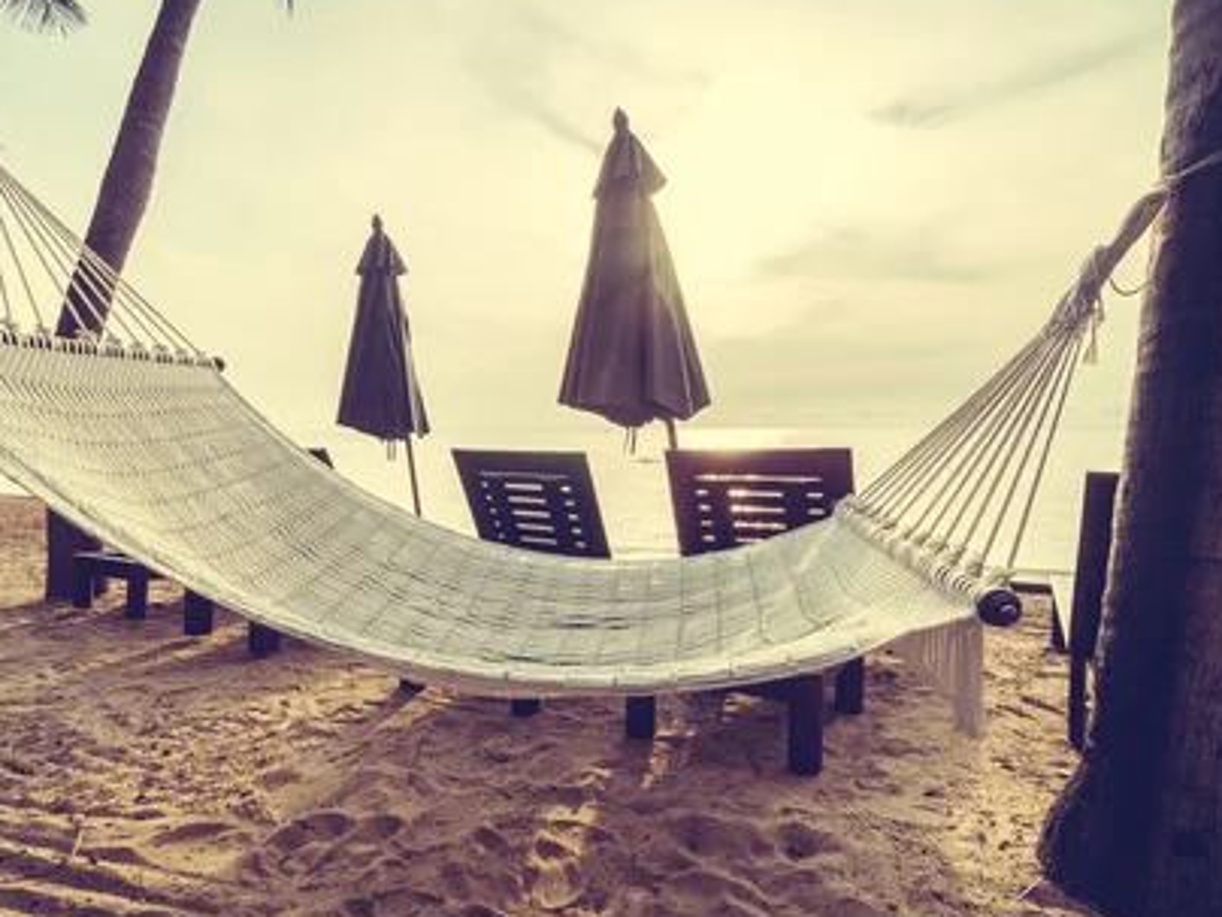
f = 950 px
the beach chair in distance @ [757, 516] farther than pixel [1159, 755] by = 1.1 m
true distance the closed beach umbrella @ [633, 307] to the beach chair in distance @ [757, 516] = 1.3 m
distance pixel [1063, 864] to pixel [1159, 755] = 0.3 m
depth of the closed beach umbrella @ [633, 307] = 4.0 m
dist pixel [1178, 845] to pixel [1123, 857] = 0.1 m
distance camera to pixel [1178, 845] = 1.9 m
